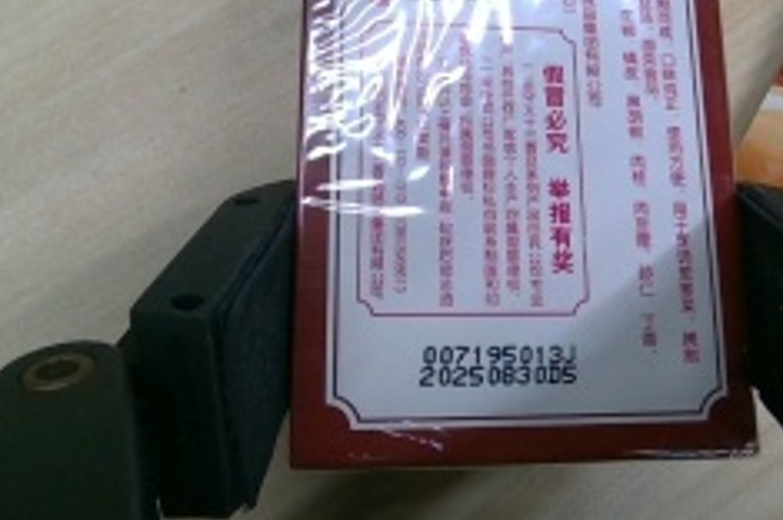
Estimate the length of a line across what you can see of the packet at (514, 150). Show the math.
Real size ≈ 5.2 cm
Edge pixels: (301, 150), (728, 150)
Size in pixels = 728 - 301 = 427 px
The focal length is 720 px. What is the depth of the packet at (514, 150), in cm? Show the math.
Depth = focal length × real size / size in pixels = 720 × 5.2 / 427 = 8.8 cm
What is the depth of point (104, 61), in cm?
11.7
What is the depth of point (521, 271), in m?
0.084
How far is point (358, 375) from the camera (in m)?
0.080
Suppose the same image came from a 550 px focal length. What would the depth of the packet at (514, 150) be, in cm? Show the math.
Depth = focal length × real size / size in pixels = 550 × 5.2 / 427 = 6.7 cm
